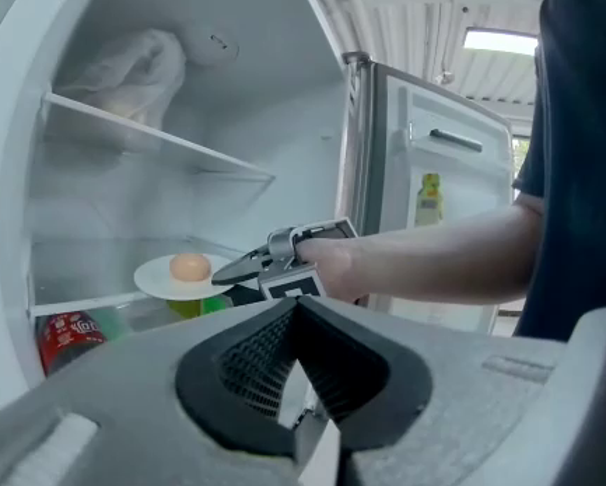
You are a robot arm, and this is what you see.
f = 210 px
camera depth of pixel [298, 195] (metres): 0.434
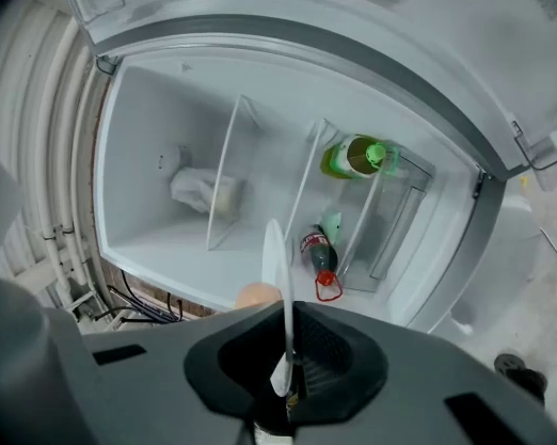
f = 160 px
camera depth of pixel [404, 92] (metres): 0.131
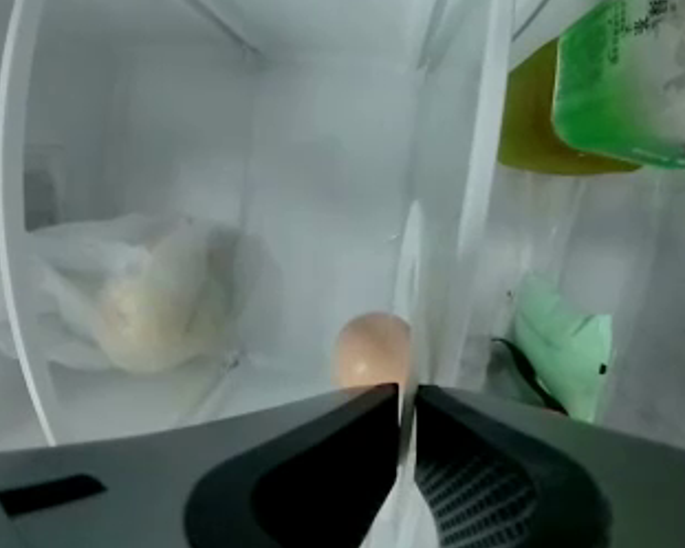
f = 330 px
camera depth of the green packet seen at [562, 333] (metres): 0.252
